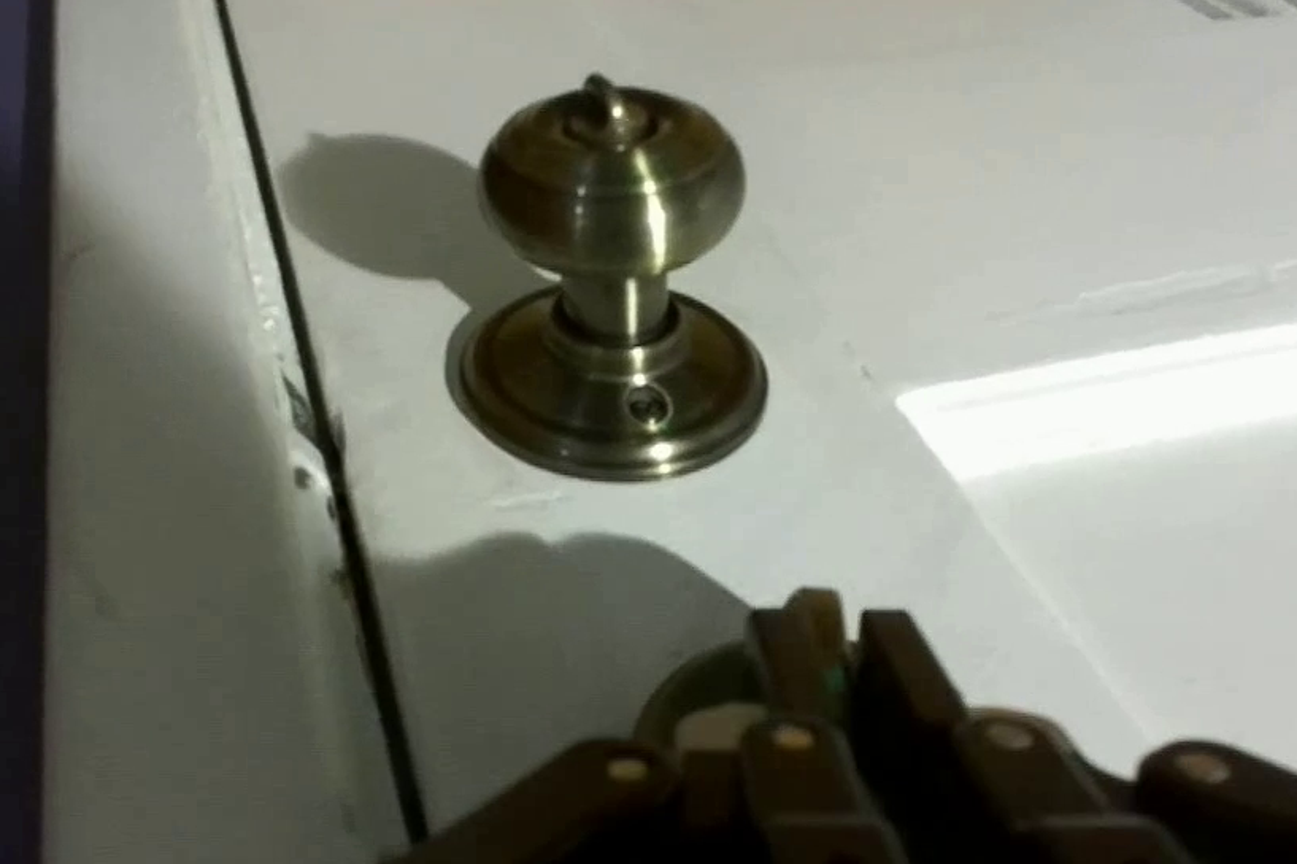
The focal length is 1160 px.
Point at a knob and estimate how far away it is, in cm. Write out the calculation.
Pixel: (613, 375)
Endpoints: (611, 83), (611, 478)
Size in the image = 478 - 83 = 395 px
Actual size ≈ 7.7 cm
Depth = focal length × actual size / size in the image = 1160 × 7.7 / 395 = 22.6 cm
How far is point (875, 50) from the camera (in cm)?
41.3
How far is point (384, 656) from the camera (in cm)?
21.3
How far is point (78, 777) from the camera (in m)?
0.172
